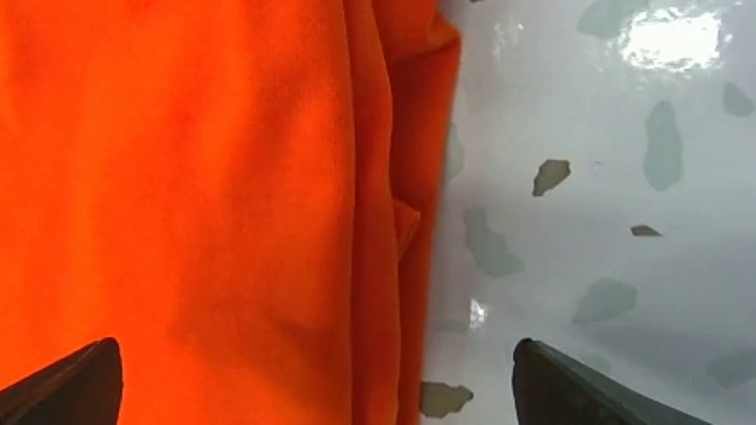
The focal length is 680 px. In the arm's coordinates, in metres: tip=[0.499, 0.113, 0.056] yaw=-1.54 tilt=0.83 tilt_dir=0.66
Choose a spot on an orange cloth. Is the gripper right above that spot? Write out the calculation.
Orange cloth: pixel (157, 73)
Spot straight below the gripper: (323, 349)
Gap right in the picture ≈ -0.039 m
Gap up in the picture ≈ 0.060 m
Picture right, in the arm's axes = (cos(yaw), sin(yaw)) = (cos(-1.54), sin(-1.54)) = (0.031, -1.000)
Picture up, in the arm's axes = (-sin(yaw), cos(yaw)) = (1.000, 0.031)
Move = gap right · picture right + gap up · picture up = -0.039 · (0.031, -1.000) + 0.060 · (1.000, 0.031) = (0.059, 0.041) m
Goal = tip + move = (0.499, 0.113) + (0.059, 0.041) = (0.558, 0.154) m
Length of the move = √(0.059² + 0.041²) = 0.072 m
Lined up (within 0.02 m)? 0.072 ≥ 0.02, so no
